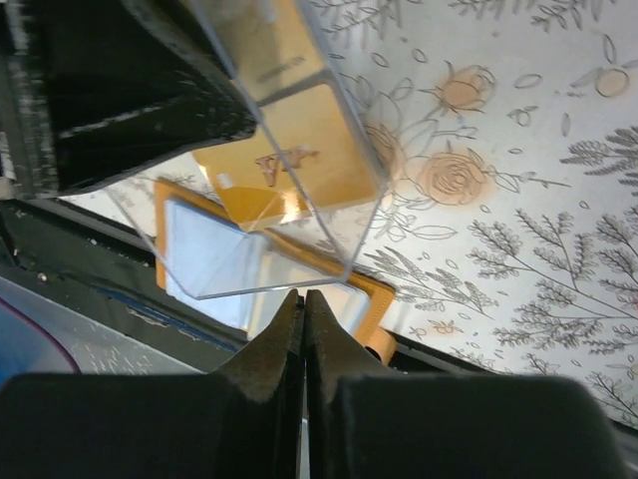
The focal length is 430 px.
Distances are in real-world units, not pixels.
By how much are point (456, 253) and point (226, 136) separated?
12.3 cm

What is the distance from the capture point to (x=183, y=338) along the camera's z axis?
1.206 ft

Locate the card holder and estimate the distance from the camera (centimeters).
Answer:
(376, 296), 24.6 centimeters

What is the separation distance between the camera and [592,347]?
0.713 feet

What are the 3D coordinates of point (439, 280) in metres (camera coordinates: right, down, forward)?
(0.063, 0.022, 0.228)

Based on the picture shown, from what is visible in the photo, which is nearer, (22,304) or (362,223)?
(362,223)

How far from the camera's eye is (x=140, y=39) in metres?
0.120

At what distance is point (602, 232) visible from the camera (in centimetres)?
17.9

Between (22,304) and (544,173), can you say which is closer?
(544,173)

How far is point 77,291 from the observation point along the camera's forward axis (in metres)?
0.388

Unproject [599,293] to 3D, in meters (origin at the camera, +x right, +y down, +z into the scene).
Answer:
(0.128, 0.025, 0.197)

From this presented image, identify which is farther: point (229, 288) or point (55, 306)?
point (55, 306)

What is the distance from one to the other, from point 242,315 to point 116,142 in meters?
0.179

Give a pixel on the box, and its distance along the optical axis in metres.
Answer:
(280, 150), 0.197 metres

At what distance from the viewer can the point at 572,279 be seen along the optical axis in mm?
198

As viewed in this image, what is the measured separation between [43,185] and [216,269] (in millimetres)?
159

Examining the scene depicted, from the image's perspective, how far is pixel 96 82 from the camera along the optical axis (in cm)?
12.3

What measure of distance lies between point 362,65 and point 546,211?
0.098m

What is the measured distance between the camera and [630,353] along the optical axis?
0.693 ft
